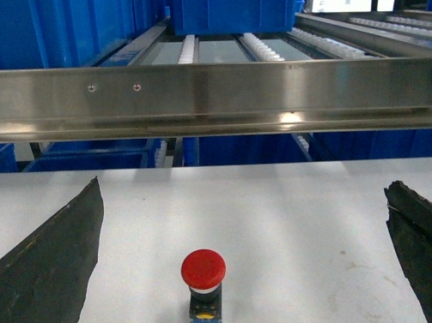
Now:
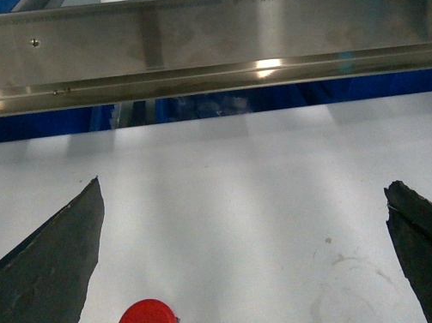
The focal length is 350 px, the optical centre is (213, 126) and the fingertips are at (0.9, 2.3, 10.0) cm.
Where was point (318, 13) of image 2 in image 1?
[336, 79]
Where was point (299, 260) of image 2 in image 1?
[318, 264]
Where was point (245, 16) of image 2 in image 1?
[277, 79]
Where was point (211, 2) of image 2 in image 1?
[249, 68]
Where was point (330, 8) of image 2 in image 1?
[346, 76]
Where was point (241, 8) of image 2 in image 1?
[273, 73]
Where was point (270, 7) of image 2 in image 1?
[295, 73]
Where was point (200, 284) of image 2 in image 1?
[237, 274]
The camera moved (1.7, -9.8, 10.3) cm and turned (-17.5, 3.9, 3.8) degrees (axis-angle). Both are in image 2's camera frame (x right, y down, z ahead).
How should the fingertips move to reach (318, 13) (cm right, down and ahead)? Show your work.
Match in image 1: (336, 79)
Lens distortion: small
With the camera's turn undone = (336, 79) rotated by (17.5, -3.9, -3.8) degrees = (313, -44)
Parallax in y = -44 - 13 = -57 px
Pixels from centre = -44 - 126 = -170 px
Depth = (focal length * move down - pixels from centre * move ahead) / parallax = (350 * (-9.8) - (-170) * 10.3) / (-57) = (-3430 - (-1751)) / (-57) = -1679 / (-57) = 29.5 cm
Right of the camera ~ 8.9 cm
Down from the camera ~ -9.7 cm
From the fingertips = (right, down, depth) - fingertips = (8.9, -9.7, 29.5) - (0.9, 2.3, 10.0) = (8.0, -12.0, 19.5) cm
Between the fingers? no
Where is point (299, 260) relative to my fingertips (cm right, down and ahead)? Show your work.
Match in image 1: (318, 264)
Lens distortion: small
With the camera's turn undone = (318, 264) rotated by (17.5, -3.9, -3.8) degrees = (291, 144)
Parallax in y = 144 - 260 = -116 px
Pixels from centre = 144 - 126 = 18 px
Depth = (focal length * move down - pixels from centre * move ahead) / parallax = (350 * (-9.8) - 18 * 10.3) / (-116) = (-3430 - 185.4) / (-116) = -3615.4 / (-116) = 31.2 cm
Right of the camera = (x - centre x) * depth / focal length = (299 - 213) * 31.2 / 350 = 7.7 cm
Down from the camera = (y - centre y) * depth / focal length = (260 - 126) * 31.2 / 350 = 11.9 cm
From the fingertips = (right, down, depth) - fingertips = (7.7, 11.9, 31.2) - (0.9, 2.3, 10.0) = (6.8, 9.6, 21.2) cm
Between the fingers? no
